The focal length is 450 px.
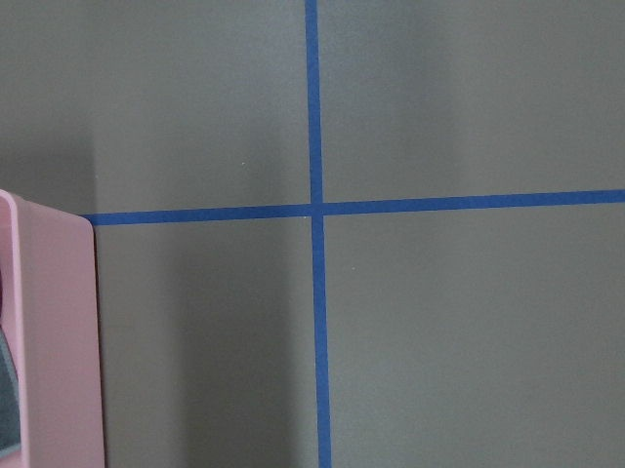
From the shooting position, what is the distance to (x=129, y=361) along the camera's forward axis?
0.38 m

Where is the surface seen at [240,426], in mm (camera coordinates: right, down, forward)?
(-59, 158, 366)

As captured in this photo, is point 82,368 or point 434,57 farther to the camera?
point 434,57

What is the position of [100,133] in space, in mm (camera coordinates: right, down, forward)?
(-182, -85, 385)

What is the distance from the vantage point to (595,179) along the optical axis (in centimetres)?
35.5

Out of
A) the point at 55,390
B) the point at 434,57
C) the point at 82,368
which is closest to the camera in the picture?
the point at 55,390

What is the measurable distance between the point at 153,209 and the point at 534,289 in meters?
0.32

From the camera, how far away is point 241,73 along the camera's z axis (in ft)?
1.24

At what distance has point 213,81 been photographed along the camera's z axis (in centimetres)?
37.9

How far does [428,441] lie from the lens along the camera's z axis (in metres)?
0.36

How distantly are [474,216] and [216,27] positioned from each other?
0.27m

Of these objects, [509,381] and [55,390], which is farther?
[509,381]

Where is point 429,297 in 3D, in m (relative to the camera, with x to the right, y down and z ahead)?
(0.092, 0.052, 0.360)

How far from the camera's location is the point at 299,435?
1.190ft

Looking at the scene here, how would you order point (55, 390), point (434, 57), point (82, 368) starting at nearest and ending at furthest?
point (55, 390) → point (82, 368) → point (434, 57)

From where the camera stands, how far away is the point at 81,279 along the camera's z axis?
0.35m

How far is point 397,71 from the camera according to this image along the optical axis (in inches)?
14.52

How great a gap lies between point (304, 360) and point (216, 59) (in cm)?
26.0

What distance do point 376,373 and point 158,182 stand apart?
23.8cm

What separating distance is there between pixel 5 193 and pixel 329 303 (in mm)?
236

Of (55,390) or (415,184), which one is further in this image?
(415,184)

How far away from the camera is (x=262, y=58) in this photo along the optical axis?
0.38 meters

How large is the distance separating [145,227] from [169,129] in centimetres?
8.6
